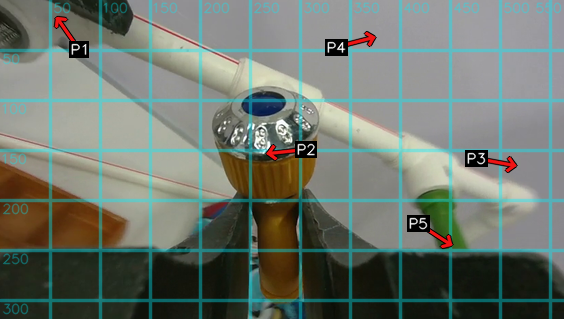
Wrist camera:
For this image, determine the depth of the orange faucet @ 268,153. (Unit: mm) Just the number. 97
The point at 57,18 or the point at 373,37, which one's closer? point at 57,18
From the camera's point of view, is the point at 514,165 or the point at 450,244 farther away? point at 514,165
